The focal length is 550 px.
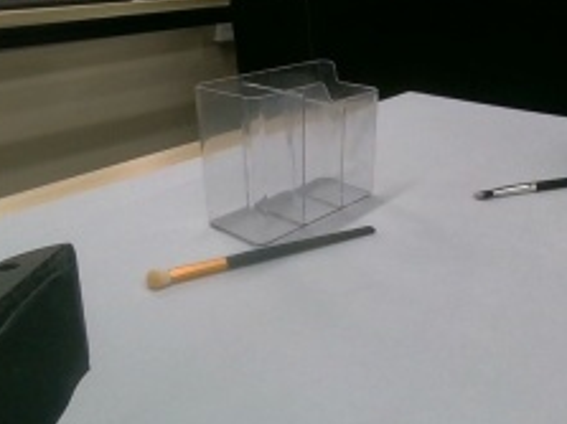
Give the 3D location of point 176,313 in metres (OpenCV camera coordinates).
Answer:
(-0.058, 0.056, 0.304)

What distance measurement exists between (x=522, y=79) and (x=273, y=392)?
3.849ft

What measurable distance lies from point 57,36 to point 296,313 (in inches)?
40.09

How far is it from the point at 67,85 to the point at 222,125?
54.46 inches

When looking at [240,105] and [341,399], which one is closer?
[341,399]

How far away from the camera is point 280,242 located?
37.7cm

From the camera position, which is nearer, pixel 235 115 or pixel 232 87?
pixel 235 115

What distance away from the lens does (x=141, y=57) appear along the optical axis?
1.72 m

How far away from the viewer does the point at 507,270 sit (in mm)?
338

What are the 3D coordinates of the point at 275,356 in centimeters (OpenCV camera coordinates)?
(-0.4, 7.1, 26.9)

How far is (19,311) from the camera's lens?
7.0 cm

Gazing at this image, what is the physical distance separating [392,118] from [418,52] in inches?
33.39

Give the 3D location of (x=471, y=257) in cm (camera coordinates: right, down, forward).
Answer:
(12.1, 3.0, 35.2)

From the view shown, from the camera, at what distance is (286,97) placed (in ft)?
1.13

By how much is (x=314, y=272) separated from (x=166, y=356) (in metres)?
0.11

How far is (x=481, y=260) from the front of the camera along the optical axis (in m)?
0.35

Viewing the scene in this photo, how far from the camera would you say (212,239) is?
38.2cm

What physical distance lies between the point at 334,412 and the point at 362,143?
231 mm

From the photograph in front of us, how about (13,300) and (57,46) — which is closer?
(13,300)

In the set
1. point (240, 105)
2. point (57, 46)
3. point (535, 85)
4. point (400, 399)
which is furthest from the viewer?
point (57, 46)

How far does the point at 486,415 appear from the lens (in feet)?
0.76

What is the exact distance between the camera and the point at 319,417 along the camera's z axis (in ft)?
0.76

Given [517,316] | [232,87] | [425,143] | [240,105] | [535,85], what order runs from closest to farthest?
1. [517,316]
2. [240,105]
3. [232,87]
4. [425,143]
5. [535,85]
